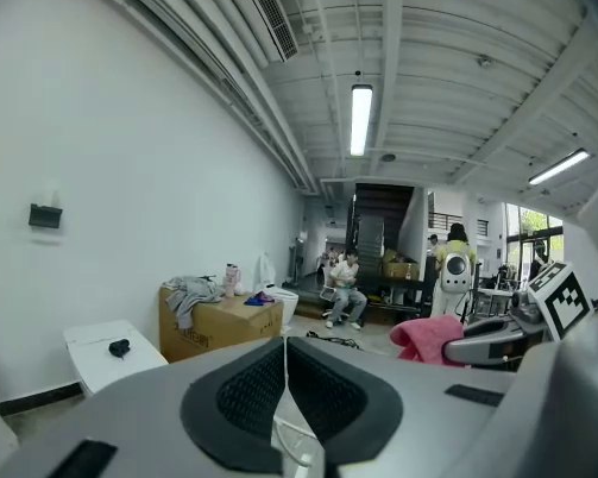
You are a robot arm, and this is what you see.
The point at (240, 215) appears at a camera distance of 209 centimeters.
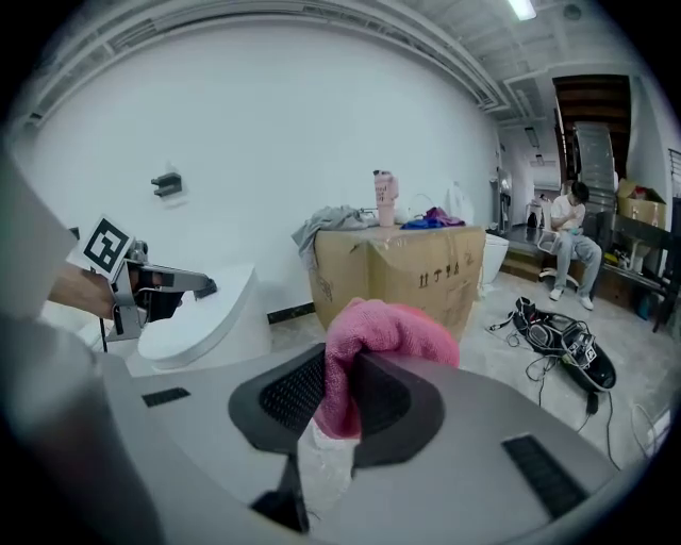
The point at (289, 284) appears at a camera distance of 109 centimeters.
